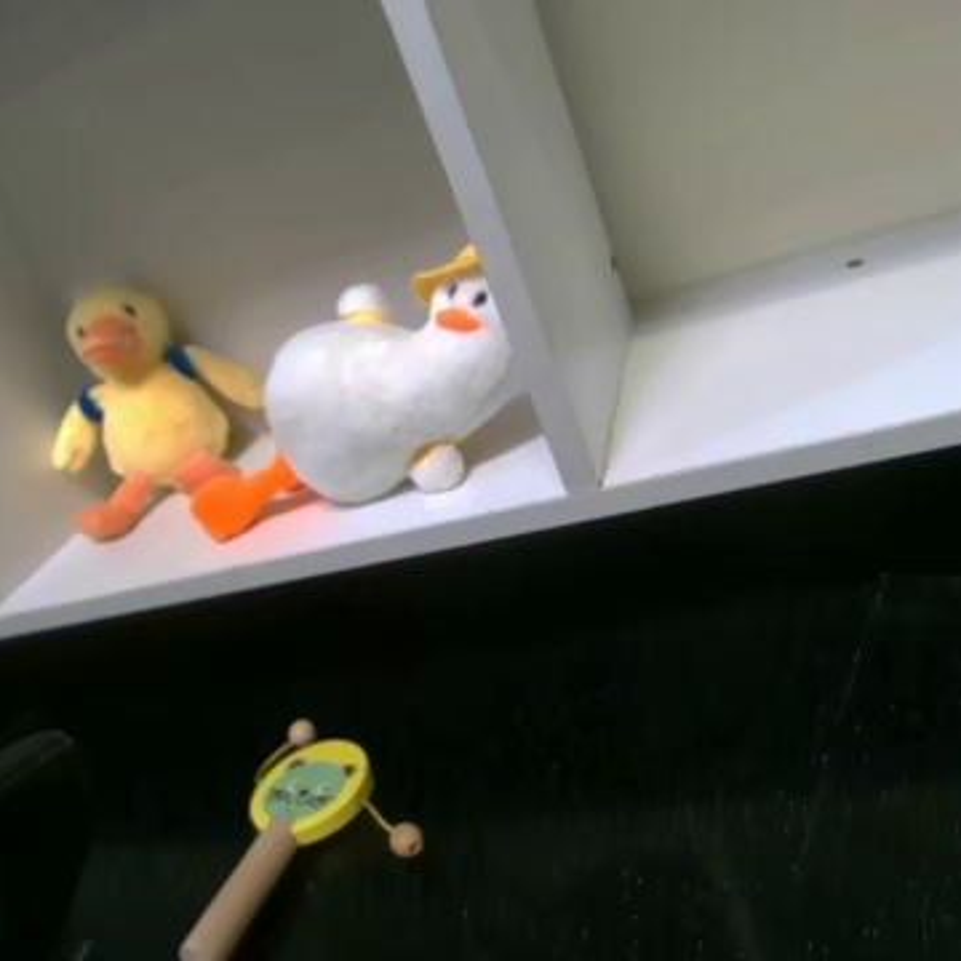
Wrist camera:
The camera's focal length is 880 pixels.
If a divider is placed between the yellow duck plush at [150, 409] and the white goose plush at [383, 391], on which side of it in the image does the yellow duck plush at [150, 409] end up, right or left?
left
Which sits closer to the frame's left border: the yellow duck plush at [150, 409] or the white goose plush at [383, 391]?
the yellow duck plush
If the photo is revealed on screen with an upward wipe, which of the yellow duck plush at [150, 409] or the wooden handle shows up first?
the wooden handle
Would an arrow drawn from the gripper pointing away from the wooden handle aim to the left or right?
right
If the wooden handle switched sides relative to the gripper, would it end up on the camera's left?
no
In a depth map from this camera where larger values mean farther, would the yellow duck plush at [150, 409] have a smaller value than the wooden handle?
no
